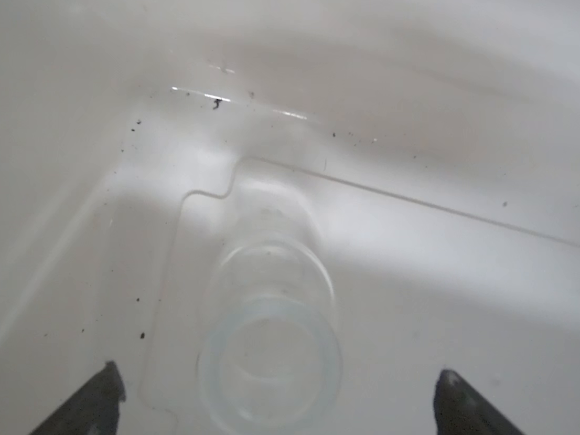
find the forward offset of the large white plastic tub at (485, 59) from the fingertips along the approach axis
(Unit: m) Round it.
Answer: 0.10 m
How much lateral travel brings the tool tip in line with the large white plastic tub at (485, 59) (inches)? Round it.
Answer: 4 in to the right
